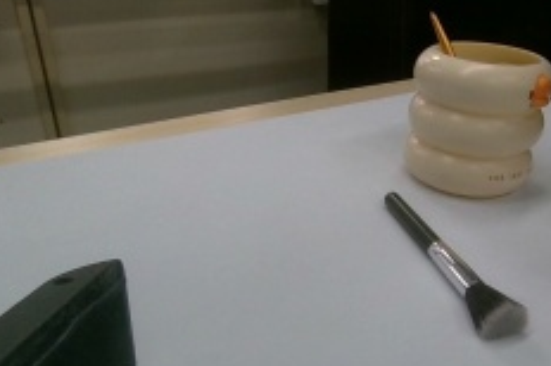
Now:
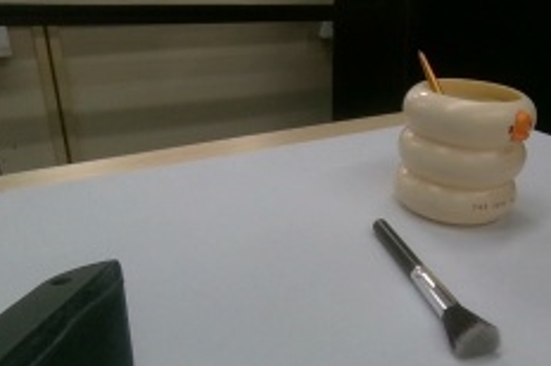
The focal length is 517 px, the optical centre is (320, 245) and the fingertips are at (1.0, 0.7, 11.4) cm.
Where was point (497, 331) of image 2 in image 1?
[525, 310]
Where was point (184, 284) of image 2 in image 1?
[187, 266]
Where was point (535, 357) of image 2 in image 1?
out of view
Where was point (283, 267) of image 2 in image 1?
[293, 245]
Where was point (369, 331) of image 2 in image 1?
[388, 313]
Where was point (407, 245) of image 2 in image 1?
[422, 220]
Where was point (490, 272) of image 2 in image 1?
[510, 246]
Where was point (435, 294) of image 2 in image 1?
[456, 271]
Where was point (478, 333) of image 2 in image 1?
[505, 313]
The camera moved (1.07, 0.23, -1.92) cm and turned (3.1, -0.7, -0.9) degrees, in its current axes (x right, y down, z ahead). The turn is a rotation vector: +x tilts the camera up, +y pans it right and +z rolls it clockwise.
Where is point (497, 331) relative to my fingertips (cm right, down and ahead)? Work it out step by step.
Match in image 1: (525, 310)
Lens distortion: small
Without the rotation = (525, 310) rotated by (-3.1, 0.7, 0.9) degrees = (533, 342)
Disparity in x = 533 - 497 = 36 px
Pixels from centre = 533 - 320 = 213 px
Depth = (focal length · move right - pixels from centre · move ahead) / disparity = (517 · 1.07 - 213 · (-1.92)) / 36 = (553.19 - (-408.96)) / 36 = 962.15 / 36 = 26.7 cm
Right of the camera = (x - centre x) · depth / focal length = (497 - 320) · 26.7 / 517 = 9.1 cm
Down from the camera = (y - centre y) · depth / focal length = (331 - 245) · 26.7 / 517 = 4.4 cm
From the fingertips = (right, down, depth) - fingertips = (9.1, 4.4, 26.7) - (1.0, 0.7, 11.4) = (8.1, 3.7, 15.3) cm
Between the fingers? no
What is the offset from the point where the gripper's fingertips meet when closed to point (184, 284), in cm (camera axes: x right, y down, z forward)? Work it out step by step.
Match in image 1: (187, 266)
Lens distortion: small
Without the rotation = (187, 266) rotated by (-3.1, 0.7, 0.9) degrees = (193, 292)
Disparity in x = 193 - 184 = 9 px, too small to triangulate
Estimated depth ≈ 32.0 cm
Right of the camera = (x - centre x) · depth / focal length = (184 - 320) · 32.0 / 517 = -8.4 cm
Down from the camera = (y - centre y) · depth / focal length = (284 - 245) · 32.0 / 517 = 2.4 cm
From the fingertips = (right, down, depth) - fingertips = (-8.4, 2.4, 32.0) - (1.0, 0.7, 11.4) = (-9.4, 1.7, 20.6) cm
Between the fingers? no
